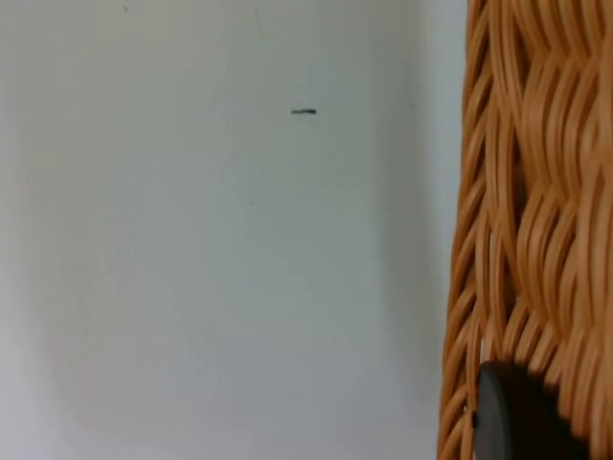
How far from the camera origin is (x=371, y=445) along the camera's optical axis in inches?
13.80

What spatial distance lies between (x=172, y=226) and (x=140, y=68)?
79mm

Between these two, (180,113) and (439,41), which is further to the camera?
(439,41)

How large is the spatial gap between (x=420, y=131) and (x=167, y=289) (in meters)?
0.171

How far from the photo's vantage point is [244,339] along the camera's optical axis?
319 millimetres

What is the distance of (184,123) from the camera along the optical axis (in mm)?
299

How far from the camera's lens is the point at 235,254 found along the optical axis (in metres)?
0.314

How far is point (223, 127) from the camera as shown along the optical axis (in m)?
0.307

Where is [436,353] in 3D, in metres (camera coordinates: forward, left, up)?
(0.362, -0.077, -0.069)

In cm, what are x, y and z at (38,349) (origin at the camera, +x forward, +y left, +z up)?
(28.3, 12.9, -5.2)

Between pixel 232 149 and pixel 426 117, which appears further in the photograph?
pixel 426 117

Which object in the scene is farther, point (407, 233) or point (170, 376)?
point (407, 233)

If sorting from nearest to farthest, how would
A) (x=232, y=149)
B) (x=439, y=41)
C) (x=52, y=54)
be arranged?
(x=52, y=54) → (x=232, y=149) → (x=439, y=41)

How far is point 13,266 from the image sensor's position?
0.908 ft

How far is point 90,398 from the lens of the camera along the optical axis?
0.961 ft

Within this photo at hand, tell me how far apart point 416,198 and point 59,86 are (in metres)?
0.200

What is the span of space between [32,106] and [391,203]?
0.194 meters

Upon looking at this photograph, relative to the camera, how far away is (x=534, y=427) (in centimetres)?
11.3

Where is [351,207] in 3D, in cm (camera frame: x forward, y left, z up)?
(33.6, -2.3, 1.9)

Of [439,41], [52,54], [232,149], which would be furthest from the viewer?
[439,41]

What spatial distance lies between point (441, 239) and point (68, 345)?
0.708 ft

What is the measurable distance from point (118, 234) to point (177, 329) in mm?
57

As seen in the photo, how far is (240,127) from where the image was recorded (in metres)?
0.310
